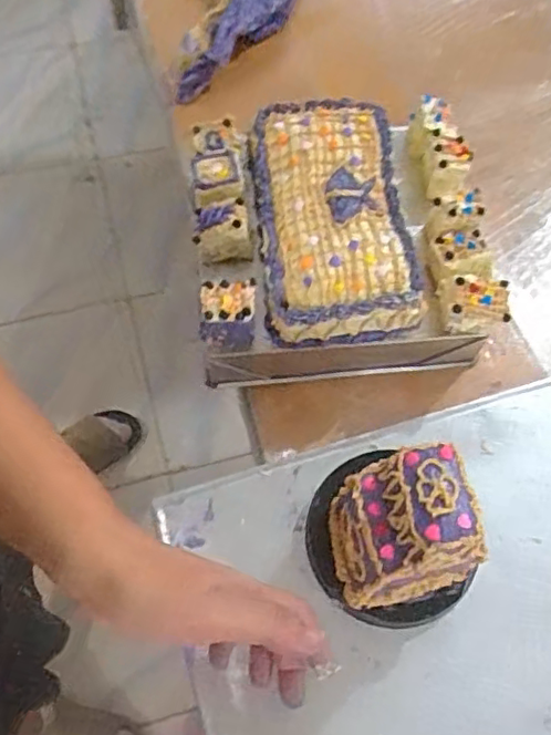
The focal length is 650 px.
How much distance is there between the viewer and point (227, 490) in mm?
456

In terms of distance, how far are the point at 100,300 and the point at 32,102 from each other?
60.6cm

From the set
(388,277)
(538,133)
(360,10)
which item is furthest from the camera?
(360,10)

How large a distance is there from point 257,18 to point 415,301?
14.23 inches

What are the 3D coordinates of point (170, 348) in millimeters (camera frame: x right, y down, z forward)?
(-217, -40, 1367)

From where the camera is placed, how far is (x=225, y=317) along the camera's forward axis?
16.70 inches

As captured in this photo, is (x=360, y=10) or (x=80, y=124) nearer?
(x=360, y=10)

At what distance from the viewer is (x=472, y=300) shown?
0.435 metres

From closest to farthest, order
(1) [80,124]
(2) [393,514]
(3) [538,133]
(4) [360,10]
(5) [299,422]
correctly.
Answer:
(2) [393,514] < (5) [299,422] < (3) [538,133] < (4) [360,10] < (1) [80,124]

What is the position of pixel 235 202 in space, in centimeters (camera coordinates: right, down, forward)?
(-2.8, -11.7, 46.8)

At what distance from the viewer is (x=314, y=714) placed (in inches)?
15.66

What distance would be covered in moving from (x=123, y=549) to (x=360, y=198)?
285mm

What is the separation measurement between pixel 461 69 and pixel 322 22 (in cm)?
16.7

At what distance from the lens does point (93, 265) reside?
4.764 feet

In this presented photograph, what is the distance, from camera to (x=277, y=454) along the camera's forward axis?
1.547 ft

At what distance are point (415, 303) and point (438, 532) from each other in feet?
0.514

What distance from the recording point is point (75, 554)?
0.986 ft

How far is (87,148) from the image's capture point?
1531 mm

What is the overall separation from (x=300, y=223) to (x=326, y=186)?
0.035 m

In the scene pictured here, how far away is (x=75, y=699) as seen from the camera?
0.996 metres

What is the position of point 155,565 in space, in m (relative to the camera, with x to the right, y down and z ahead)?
(-0.055, 0.091, 0.301)

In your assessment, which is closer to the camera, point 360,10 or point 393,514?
point 393,514

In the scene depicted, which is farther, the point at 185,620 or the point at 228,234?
the point at 228,234
